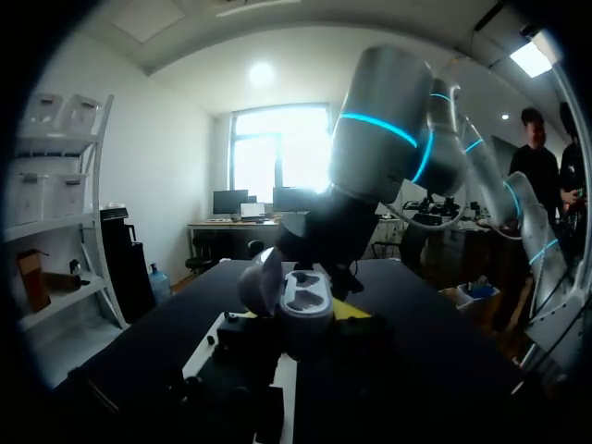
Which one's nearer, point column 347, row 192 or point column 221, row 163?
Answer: point column 347, row 192
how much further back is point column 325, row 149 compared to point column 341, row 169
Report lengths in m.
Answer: 2.64 m
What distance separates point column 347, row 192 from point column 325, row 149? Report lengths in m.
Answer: 2.88 m
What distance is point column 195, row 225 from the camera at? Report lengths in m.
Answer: 2.20 m
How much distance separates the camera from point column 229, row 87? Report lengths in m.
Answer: 1.99 m
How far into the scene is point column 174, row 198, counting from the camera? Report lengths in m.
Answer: 2.03 m
